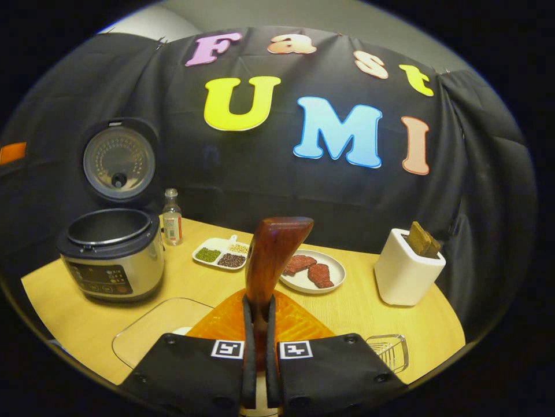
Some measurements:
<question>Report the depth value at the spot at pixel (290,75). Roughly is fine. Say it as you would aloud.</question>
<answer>Sixty-two centimetres</answer>
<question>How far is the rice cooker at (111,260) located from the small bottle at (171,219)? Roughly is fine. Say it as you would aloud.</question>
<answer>Thirty-two centimetres</answer>
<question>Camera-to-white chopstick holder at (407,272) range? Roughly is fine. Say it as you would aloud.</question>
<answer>Thirty-two centimetres</answer>
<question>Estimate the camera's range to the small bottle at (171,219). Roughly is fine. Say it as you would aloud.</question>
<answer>Fifty centimetres</answer>
